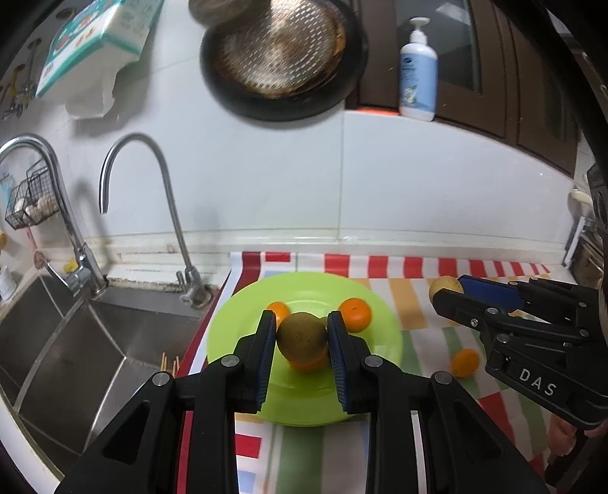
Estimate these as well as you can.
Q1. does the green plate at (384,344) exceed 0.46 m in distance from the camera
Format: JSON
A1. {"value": false}

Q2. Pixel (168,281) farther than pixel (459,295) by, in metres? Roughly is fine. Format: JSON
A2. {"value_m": 0.25}

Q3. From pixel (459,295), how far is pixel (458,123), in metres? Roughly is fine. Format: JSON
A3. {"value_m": 0.39}

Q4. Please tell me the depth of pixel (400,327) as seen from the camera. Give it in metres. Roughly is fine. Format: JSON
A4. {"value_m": 0.27}

